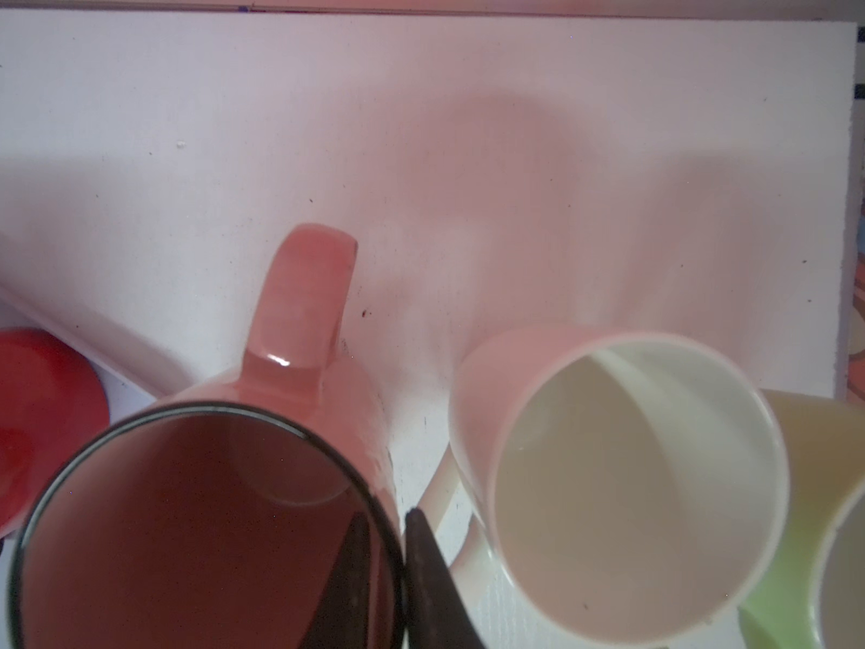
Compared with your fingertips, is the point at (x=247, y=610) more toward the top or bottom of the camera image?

bottom

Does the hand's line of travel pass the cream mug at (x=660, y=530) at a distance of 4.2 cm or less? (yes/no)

no

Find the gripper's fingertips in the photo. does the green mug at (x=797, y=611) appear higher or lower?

lower

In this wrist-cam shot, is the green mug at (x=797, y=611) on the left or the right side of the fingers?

right

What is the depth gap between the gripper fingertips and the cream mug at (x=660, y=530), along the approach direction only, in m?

0.014 m

